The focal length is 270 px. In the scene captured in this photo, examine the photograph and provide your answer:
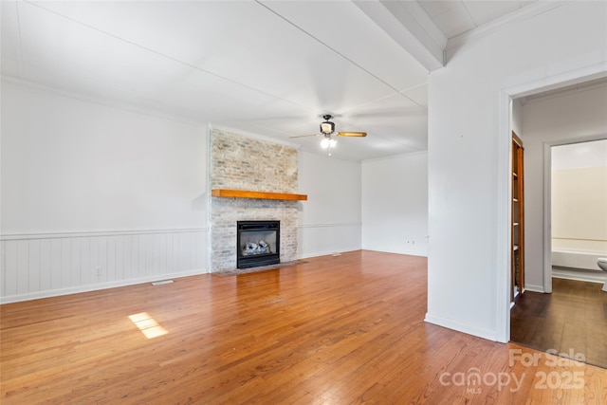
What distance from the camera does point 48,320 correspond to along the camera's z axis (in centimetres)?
303

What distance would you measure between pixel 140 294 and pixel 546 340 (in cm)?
490

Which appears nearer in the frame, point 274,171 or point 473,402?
point 473,402

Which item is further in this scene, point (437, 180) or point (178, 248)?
point (178, 248)

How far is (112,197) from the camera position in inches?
171

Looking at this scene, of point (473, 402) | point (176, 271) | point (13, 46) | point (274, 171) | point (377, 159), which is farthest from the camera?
point (377, 159)

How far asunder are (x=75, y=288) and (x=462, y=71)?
580 cm

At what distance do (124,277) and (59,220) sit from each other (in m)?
1.26

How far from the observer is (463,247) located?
107 inches

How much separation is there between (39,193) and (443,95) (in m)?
5.38

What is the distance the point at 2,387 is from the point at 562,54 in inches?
195

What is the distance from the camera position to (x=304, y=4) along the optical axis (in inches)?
86.4

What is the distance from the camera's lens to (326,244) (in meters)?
7.86

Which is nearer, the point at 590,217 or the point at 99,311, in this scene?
the point at 99,311

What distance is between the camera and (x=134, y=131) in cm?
457

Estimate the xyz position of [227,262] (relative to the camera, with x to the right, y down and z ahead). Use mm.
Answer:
(-1592, 1246, 5590)

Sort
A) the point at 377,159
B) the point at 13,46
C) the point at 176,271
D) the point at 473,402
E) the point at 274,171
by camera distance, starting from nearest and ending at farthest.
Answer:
the point at 473,402 → the point at 13,46 → the point at 176,271 → the point at 274,171 → the point at 377,159

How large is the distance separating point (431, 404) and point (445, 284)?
4.60ft

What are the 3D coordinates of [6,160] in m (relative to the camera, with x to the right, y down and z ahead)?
(-3.91, -0.55, 3.52)

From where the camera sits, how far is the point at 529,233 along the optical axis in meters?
4.10

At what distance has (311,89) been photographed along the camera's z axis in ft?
12.3

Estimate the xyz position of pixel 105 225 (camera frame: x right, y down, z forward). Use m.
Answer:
(-3.15, 0.36, 4.27)

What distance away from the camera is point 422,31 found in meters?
2.49
